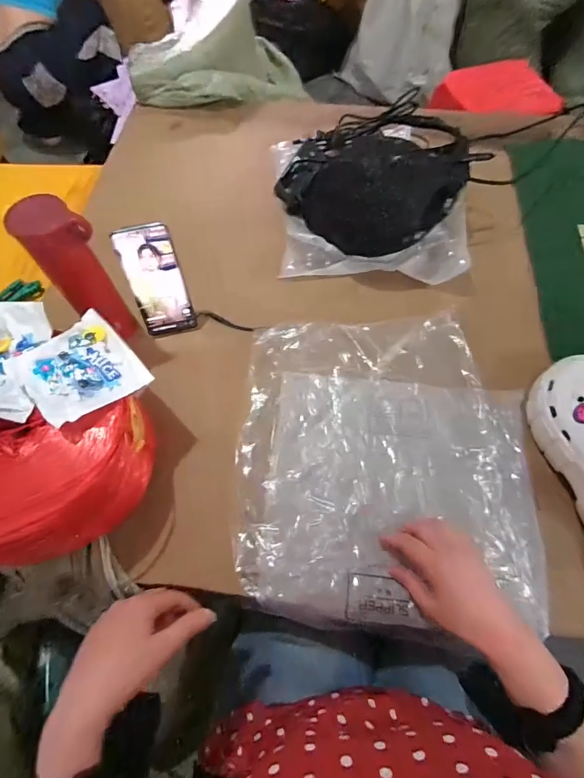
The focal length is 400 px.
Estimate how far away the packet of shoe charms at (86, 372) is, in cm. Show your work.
Edges: (0, 378), (154, 378)
True span across the view ~ 17.0 cm
Span in pixels = 154 - 0 = 154 px
Depth = focal length * true span / span in pixels = 400 * 17.0 / 154 = 44.2 cm
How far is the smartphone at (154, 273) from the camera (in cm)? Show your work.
Edges: (136, 225), (171, 334)
True span across the view ~ 16.2 cm
Span in pixels = sqrt((171 - 136)**2 + (334 - 225)**2) = 114 px
Depth = focal length * true span / span in pixels = 400 * 16.2 / 114 = 56.8 cm
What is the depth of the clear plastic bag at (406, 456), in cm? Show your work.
Edges: (443, 315), (441, 645)
True span across the view ~ 43.6 cm
Span in pixels = sqrt((443 - 441)**2 + (645 - 315)**2) = 330 px
Depth = focal length * true span / span in pixels = 400 * 43.6 / 330 = 52.8 cm
